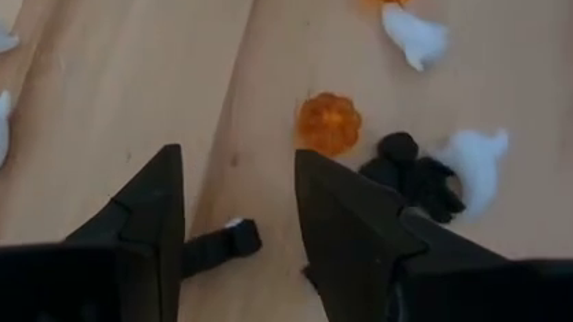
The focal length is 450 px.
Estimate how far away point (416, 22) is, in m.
0.167
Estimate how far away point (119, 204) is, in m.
0.073
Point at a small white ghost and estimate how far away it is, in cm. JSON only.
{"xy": [418, 36], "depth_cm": 16.5}
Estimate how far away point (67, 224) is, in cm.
16.1
